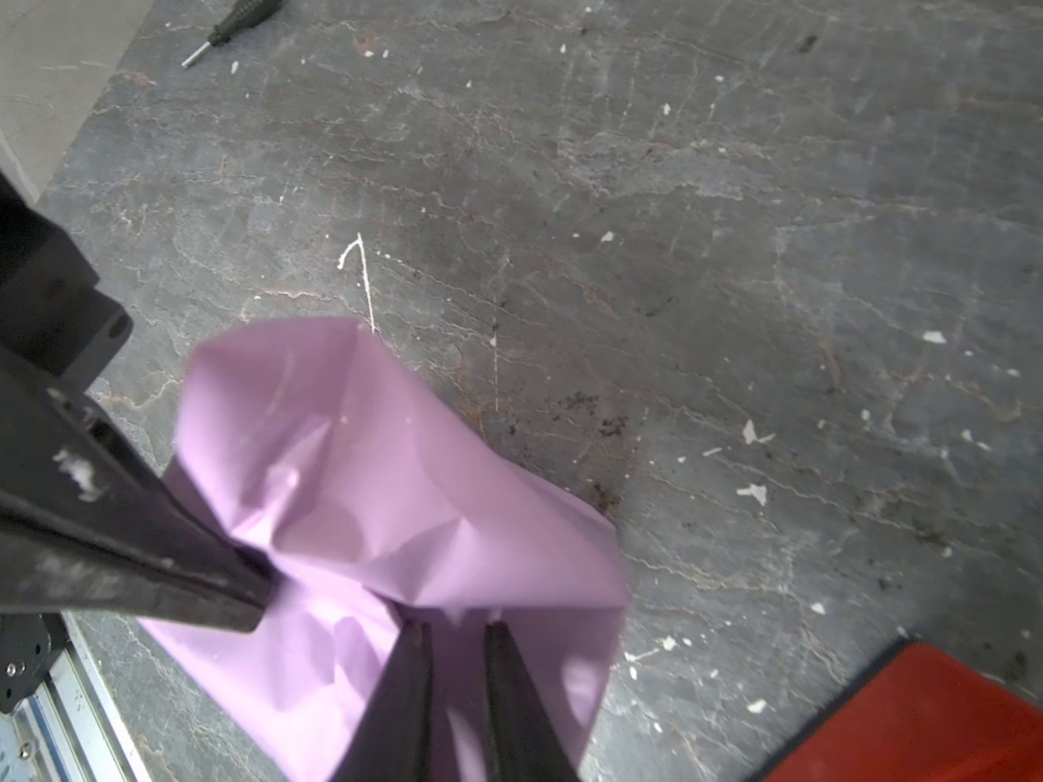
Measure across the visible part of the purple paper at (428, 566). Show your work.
Physical size ≈ 8.9 cm
Edge pixels: (233, 537), (626, 596)
Size in the image = √((626 − 233)² + (596 − 537)²) = 397 px
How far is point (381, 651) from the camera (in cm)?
10.2
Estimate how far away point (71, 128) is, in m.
0.478
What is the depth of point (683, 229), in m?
0.218
